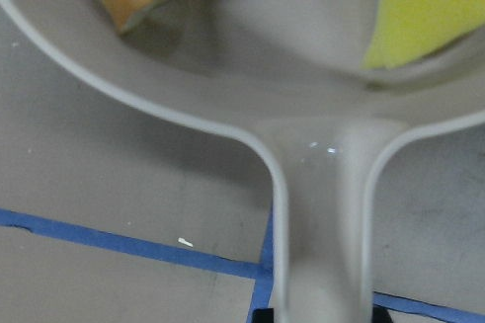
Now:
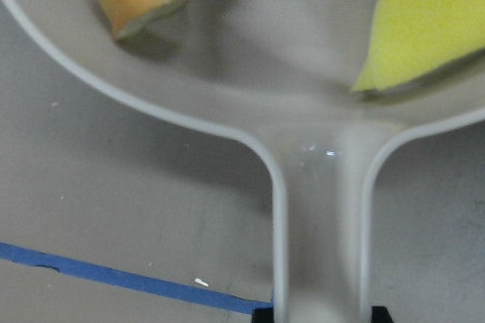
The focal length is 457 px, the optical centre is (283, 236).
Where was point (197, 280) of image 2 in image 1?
[180, 239]
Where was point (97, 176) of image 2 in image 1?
[67, 127]
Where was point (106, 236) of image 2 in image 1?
[80, 193]
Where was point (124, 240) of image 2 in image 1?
[100, 197]
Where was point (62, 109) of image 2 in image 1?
[24, 50]
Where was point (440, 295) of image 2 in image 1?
[437, 254]
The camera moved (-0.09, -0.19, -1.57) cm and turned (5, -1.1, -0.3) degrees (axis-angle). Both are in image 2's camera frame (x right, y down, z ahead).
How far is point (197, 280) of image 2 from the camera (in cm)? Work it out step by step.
In image 1: (180, 239)
Lens distortion: small
Without the rotation = (180, 239) rotated by (-5, 1.1, 0.3) degrees = (189, 278)
Disparity in x = 189 − 197 = -8 px, too small to triangulate
Depth by eye ≈ 24.9 cm
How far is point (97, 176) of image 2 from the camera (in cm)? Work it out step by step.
In image 1: (67, 127)
Lens distortion: small
Without the rotation = (67, 127) rotated by (-5, 1.1, 0.3) degrees = (82, 168)
Disparity in x = 82 − 97 = -15 px
Pixels from centre = 82 − 283 = -201 px
Depth = (focal length × move right − pixels from centre × move ahead) / disparity = (457 × (-0.09) − (-201) × (-1.57)) / (-15) = (-41.13 − 315.57) / (-15) = -356.7 / (-15) = 23.8 cm
